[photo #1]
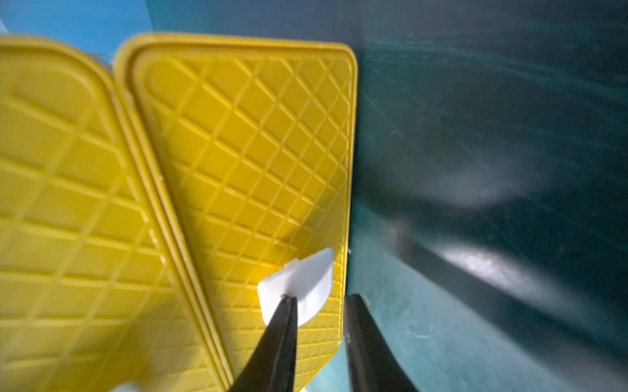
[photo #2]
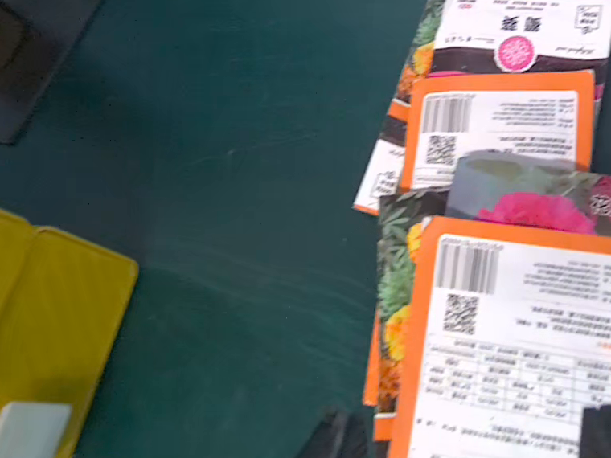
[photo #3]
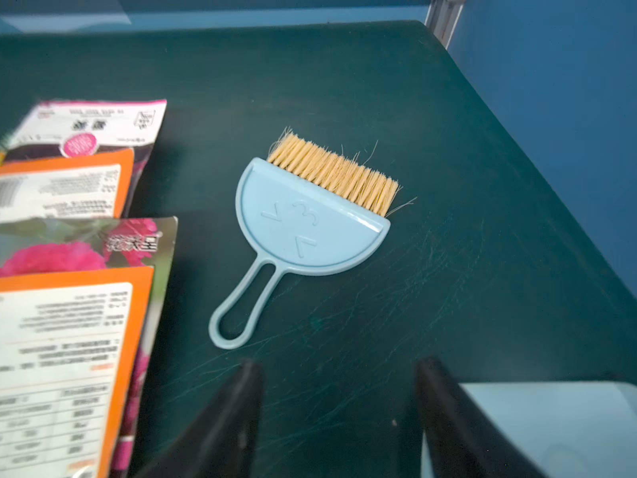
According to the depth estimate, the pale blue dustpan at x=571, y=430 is one hundred forty-eight millimetres from the camera.
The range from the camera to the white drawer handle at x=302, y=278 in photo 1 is ninety-four millimetres.
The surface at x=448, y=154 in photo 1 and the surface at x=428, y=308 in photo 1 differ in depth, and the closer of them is the surface at x=448, y=154 in photo 1.
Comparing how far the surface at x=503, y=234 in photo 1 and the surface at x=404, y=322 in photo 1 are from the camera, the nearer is the surface at x=503, y=234 in photo 1.
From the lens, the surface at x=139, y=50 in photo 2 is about four hundred seventy-four millimetres away.
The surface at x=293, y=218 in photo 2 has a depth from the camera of three hundred fifty-nine millimetres.
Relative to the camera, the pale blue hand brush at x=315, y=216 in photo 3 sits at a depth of two hundred eight millimetres.
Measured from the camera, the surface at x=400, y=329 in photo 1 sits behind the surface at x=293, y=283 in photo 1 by twenty-seven millimetres.
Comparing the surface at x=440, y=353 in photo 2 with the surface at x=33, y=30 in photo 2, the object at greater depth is the surface at x=33, y=30 in photo 2.
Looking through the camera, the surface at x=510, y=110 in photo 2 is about two hundred ninety-four millimetres away.
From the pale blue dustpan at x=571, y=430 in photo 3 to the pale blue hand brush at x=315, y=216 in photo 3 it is one hundred ninety-seven millimetres.
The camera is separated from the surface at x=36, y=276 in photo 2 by three hundred twenty-seven millimetres.
